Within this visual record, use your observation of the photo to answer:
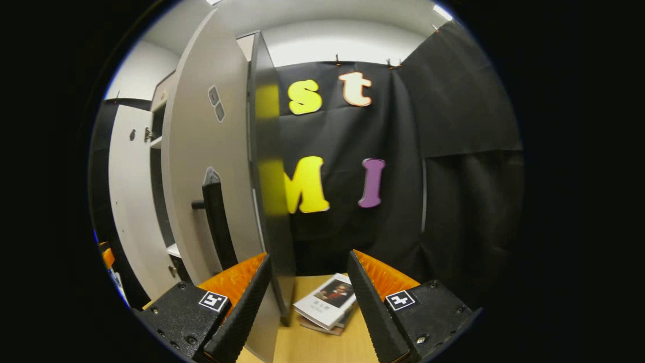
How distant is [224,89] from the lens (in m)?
0.226

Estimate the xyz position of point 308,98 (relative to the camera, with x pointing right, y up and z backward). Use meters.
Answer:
(-0.066, 0.537, -0.874)

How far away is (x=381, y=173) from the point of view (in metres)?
0.922

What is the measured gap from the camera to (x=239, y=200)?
0.959 ft

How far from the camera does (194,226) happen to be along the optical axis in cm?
15.3

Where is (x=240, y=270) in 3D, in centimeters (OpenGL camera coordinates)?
(-5.9, -7.4, -10.1)

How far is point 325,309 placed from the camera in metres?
0.391

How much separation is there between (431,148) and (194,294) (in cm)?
109.1

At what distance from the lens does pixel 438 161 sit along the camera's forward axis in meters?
0.793

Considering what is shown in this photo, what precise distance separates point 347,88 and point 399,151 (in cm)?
51.9

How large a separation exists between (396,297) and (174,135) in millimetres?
244

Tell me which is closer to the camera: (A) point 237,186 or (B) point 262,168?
(A) point 237,186

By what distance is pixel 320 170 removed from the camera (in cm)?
89.6

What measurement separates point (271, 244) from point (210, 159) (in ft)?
0.916

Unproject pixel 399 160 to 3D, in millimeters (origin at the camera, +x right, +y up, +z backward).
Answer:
(440, 143, -917)

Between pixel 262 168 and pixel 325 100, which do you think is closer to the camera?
pixel 262 168

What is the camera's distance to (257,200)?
360mm

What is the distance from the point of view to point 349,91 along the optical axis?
2.905 ft

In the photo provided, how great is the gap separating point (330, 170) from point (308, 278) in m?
0.627

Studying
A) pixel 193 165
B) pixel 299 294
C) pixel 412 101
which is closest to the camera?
pixel 193 165

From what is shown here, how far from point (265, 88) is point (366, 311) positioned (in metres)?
0.573

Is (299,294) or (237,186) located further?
(299,294)

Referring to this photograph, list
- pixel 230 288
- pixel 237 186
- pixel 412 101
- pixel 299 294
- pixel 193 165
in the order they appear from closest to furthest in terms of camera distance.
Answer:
pixel 230 288 < pixel 193 165 < pixel 237 186 < pixel 299 294 < pixel 412 101
